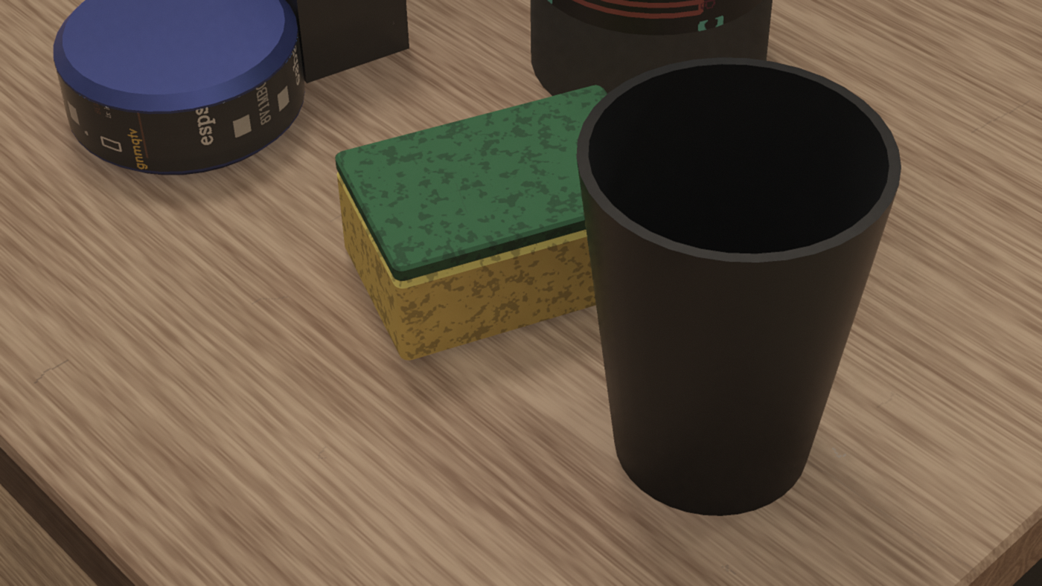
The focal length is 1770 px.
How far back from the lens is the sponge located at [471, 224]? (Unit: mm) 531
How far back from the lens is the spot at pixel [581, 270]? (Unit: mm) 547
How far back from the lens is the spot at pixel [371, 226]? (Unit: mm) 532
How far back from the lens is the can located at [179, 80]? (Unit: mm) 594
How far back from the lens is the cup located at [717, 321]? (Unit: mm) 434
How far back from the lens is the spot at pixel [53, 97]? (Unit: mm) 646
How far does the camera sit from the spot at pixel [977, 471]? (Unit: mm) 511
